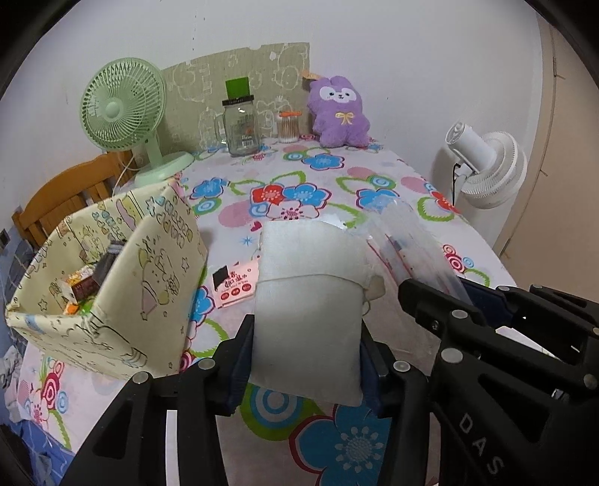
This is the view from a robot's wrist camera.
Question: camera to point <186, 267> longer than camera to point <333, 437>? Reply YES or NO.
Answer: YES.

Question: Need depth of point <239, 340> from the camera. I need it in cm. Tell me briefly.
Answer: Depth: 9.3 cm.

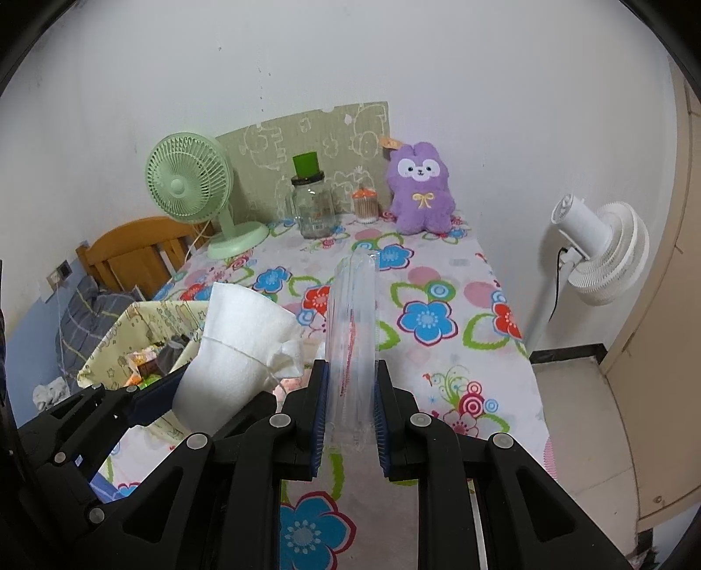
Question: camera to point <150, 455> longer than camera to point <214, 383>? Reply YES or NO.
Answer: YES.

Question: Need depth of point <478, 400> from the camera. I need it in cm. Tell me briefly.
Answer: Depth: 24.7 cm.

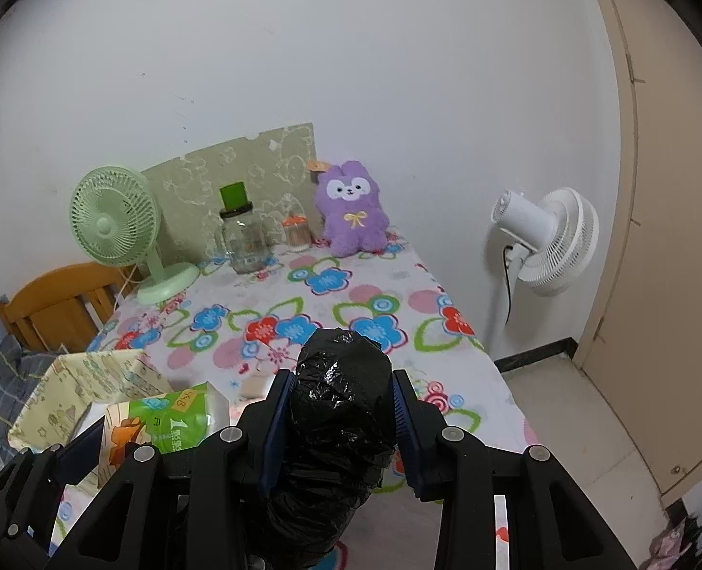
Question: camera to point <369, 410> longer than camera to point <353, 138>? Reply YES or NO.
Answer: NO.

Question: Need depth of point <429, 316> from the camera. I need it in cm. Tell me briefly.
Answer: Depth: 40.2 cm.

